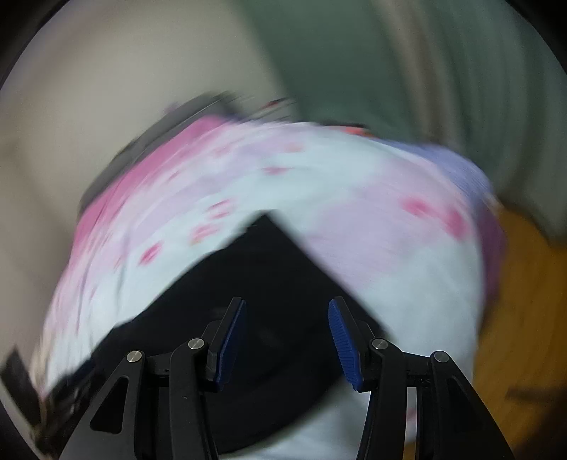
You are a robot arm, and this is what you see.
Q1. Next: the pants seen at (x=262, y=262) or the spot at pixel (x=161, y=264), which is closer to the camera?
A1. pants seen at (x=262, y=262)

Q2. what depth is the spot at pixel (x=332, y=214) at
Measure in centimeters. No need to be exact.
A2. 27

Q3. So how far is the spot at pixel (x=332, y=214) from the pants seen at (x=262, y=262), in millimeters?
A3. 105

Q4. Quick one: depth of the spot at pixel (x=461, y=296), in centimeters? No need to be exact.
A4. 15

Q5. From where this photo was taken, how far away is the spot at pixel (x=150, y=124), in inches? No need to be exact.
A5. 63

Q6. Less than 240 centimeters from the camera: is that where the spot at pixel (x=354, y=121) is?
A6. Yes.

